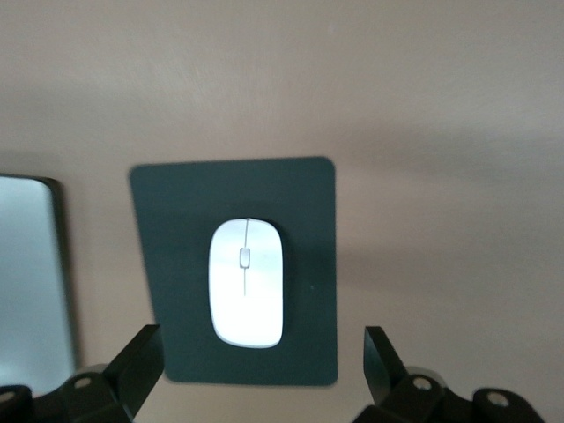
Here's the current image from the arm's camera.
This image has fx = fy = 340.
Planning a pinch grasp: is the white mouse seen at (245, 248) narrower than the 20 millimetres finger gap? Format: JSON
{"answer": false}
Guess how far the white mouse seen at (245, 248) is from the lens. Give it in millimetres. A rough figure will do. Format: JSON
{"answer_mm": 256}
